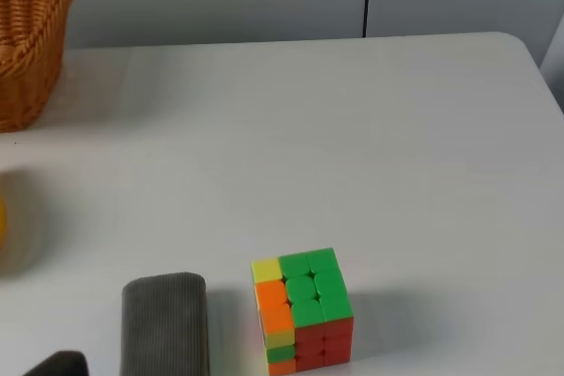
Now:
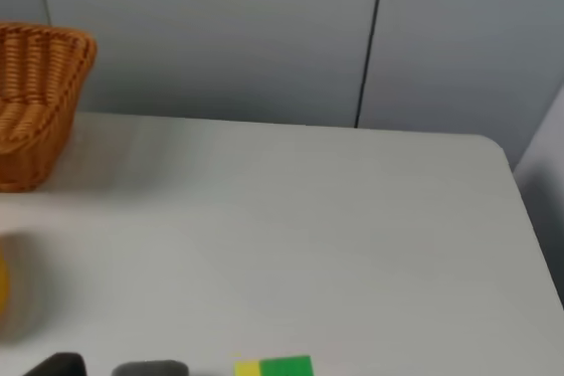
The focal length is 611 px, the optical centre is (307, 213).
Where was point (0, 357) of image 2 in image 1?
[5, 291]
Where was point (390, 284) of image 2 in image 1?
[415, 186]
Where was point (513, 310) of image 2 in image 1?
[551, 200]
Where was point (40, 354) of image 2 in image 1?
[48, 285]
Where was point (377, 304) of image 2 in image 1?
[402, 207]
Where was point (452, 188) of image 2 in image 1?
[473, 87]
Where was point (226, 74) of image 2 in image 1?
[220, 0]
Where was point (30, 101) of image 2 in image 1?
[18, 41]
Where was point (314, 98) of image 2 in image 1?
[315, 17]
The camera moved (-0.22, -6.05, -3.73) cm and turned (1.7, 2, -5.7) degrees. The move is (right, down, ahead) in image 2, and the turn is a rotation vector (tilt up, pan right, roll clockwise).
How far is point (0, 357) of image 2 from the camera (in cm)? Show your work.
In image 1: (5, 291)
Lens distortion: small
With the camera's turn undone = (5, 291) rotated by (-1.7, -2, 5.7) degrees = (-30, 279)
Shift in y = 279 - 357 = -78 px
Pixels from centre = 279 - 213 = 66 px
Depth = (focal length × move down - pixels from centre × move ahead) / shift = (611 × (-6.05) - 66 × (-3.73)) / (-78) = (-3696.55 - (-246.18)) / (-78) = -3450.37 / (-78) = 44.2 cm
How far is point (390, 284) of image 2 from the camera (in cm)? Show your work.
In image 1: (415, 186)
Lens distortion: small
With the camera's turn undone = (415, 186) rotated by (-1.7, -2, 5.7) degrees = (394, 214)
Shift in y = 214 - 284 = -70 px
Pixels from centre = 214 - 213 = 1 px
Depth = (focal length × move down - pixels from centre × move ahead) / shift = (611 × (-6.05) - 1 × (-3.73)) / (-70) = (-3696.55 - (-3.73)) / (-70) = -3692.82 / (-70) = 52.8 cm
